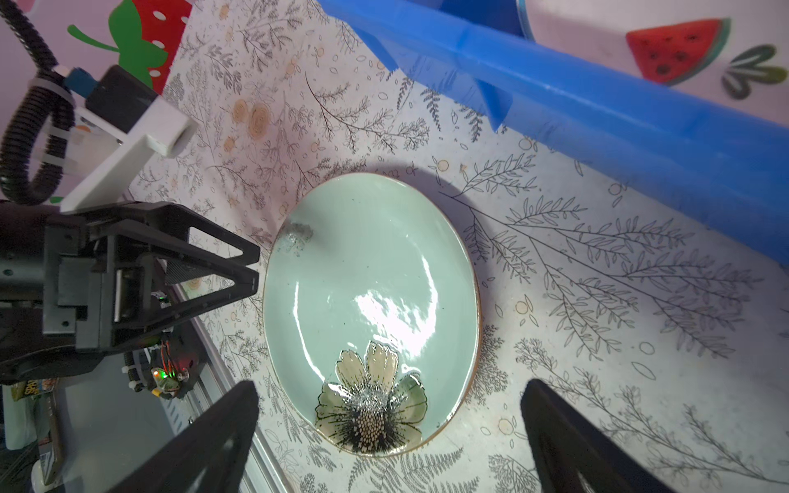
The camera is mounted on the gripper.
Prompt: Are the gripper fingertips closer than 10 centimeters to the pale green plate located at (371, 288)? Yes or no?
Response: no

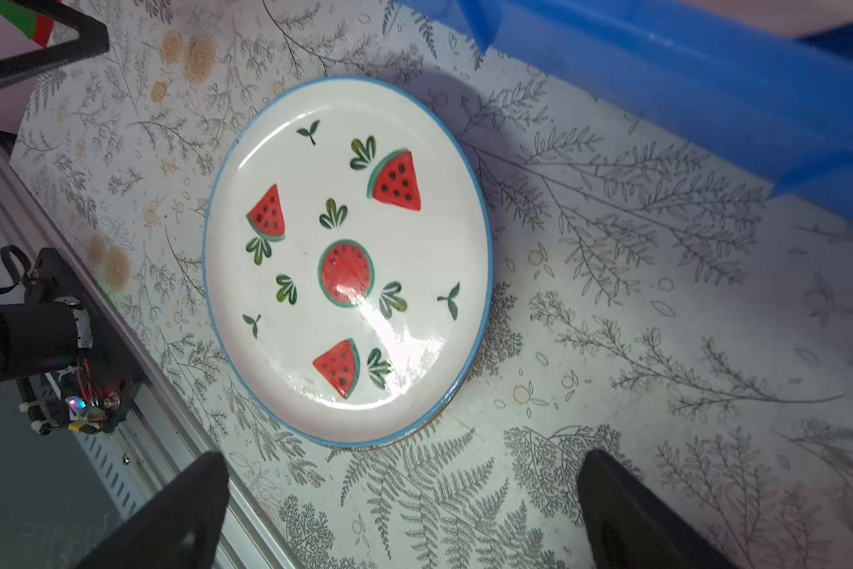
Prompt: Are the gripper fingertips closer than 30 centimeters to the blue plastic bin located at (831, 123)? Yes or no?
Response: yes

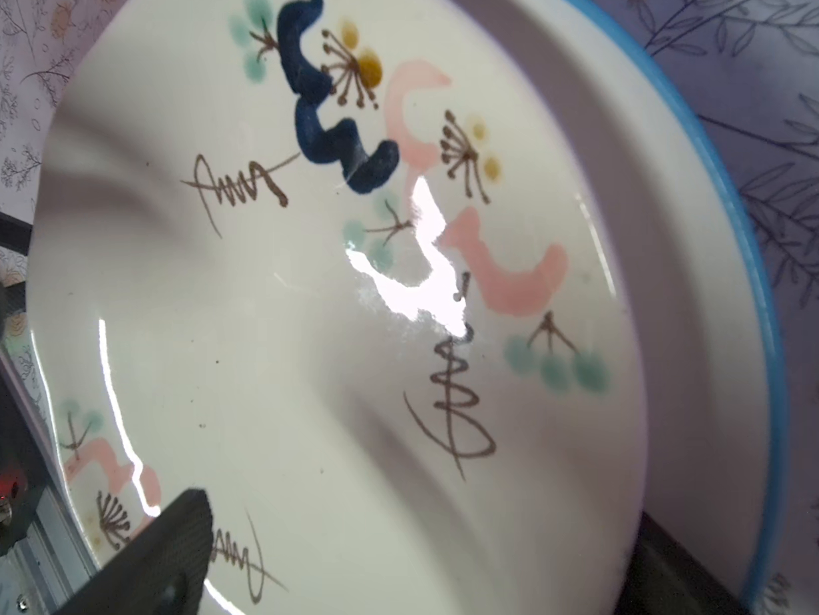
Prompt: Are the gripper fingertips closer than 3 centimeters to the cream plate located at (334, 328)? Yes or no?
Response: no

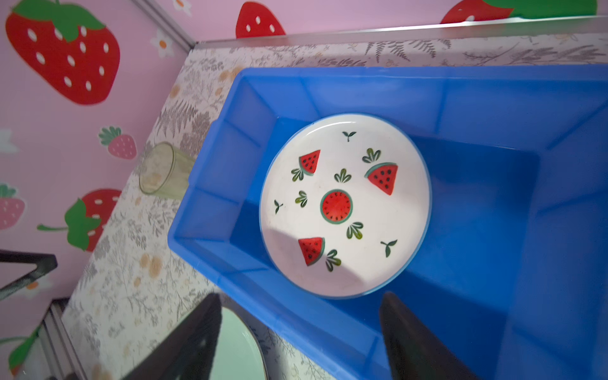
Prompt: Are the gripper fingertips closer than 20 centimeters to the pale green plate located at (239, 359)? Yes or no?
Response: no

